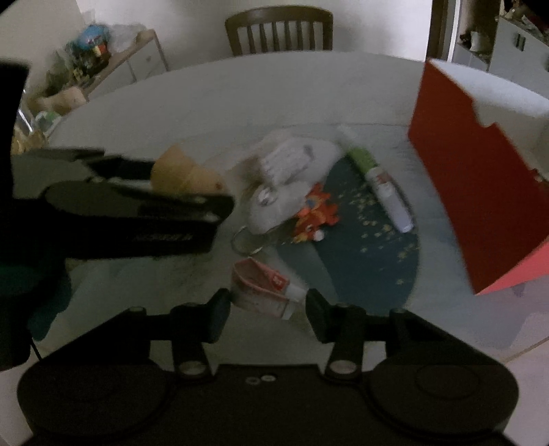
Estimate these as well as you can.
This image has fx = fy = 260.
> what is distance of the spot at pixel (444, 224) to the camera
0.202 meters
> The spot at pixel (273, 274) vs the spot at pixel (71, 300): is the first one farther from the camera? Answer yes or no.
No
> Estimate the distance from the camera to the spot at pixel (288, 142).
0.209 meters
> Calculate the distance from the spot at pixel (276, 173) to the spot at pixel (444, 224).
0.166 meters
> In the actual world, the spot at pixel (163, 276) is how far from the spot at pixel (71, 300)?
0.126 meters
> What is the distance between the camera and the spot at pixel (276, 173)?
0.205 meters
